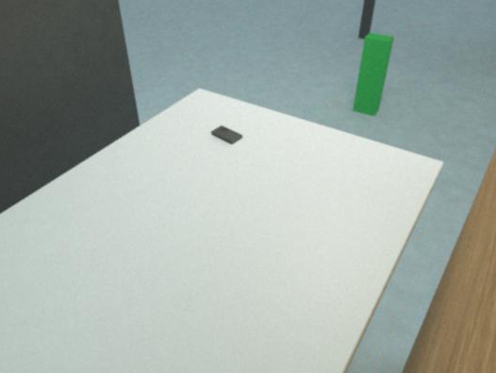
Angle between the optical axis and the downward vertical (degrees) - 50°
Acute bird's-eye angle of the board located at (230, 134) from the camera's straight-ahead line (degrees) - 50°
